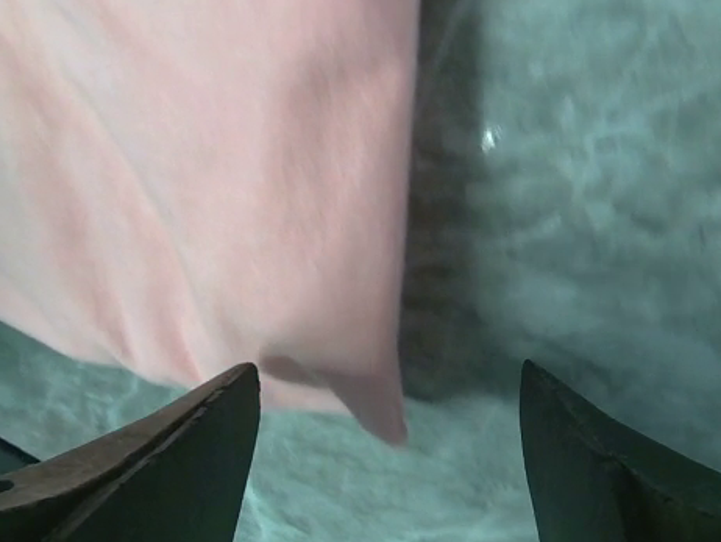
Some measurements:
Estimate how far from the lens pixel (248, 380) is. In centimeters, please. about 14.0 cm
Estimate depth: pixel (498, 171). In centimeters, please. about 13.0 cm
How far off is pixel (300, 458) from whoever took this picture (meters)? about 0.206 m
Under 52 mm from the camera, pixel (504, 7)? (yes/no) no
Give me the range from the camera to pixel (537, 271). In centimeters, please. about 13.4 cm
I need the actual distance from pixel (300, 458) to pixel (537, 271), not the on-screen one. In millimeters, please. about 113 mm
